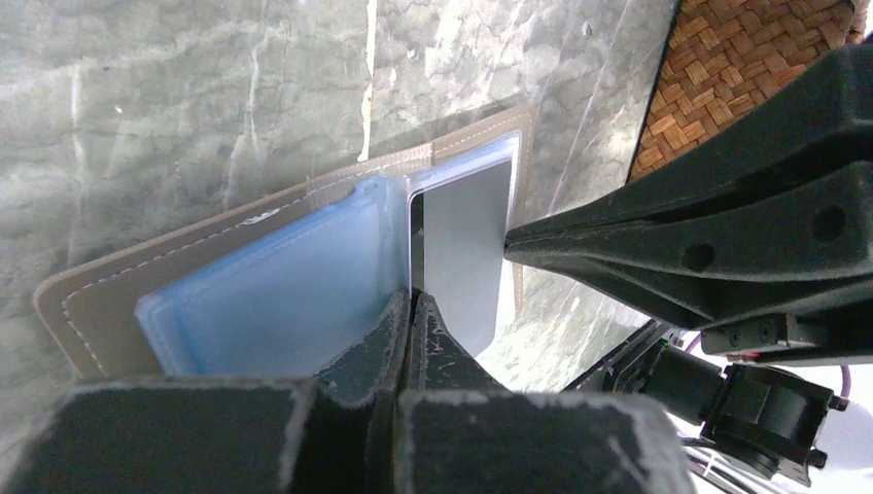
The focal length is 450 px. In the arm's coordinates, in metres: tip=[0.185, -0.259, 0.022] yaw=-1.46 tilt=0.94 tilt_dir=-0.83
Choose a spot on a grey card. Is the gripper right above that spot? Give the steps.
Grey card: at (463, 257)
Where the gripper would land: (392, 290)
Error right in the image ≈ 0.031 m
Error up in the image ≈ 0.005 m
Image right, in the arm's axes = (cos(yaw), sin(yaw)) = (cos(-1.46), sin(-1.46)) = (0.111, -0.994)
Image up, in the arm's axes = (-sin(yaw), cos(yaw)) = (0.994, 0.111)
Move = error right * image right + error up * image up = 0.031 * (0.111, -0.994) + 0.005 * (0.994, 0.111) = (0.008, -0.030) m
New position = tip + move = (0.185, -0.259) + (0.008, -0.030) = (0.193, -0.289) m
Length of the move = sqrt(0.008^2 + (-0.030)^2) = 0.031 m
Lined up (within 0.02 m)? 0.031 >= 0.02, so no
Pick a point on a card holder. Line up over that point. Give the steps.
Card holder: at (103, 298)
Where the gripper would land: (392, 290)
Error right in the image ≈ -0.080 m
Error up in the image ≈ 0.027 m
Image right, in the arm's axes = (cos(yaw), sin(yaw)) = (cos(-1.46), sin(-1.46)) = (0.111, -0.994)
Image up, in the arm's axes = (-sin(yaw), cos(yaw)) = (0.994, 0.111)
Move = error right * image right + error up * image up = -0.080 * (0.111, -0.994) + 0.027 * (0.994, 0.111) = (0.018, 0.083) m
New position = tip + move = (0.185, -0.259) + (0.018, 0.083) = (0.203, -0.176) m
Length of the move = sqrt(0.018^2 + 0.083^2) = 0.085 m
Lined up already (within 0.02 m)? 0.085 >= 0.02, so no
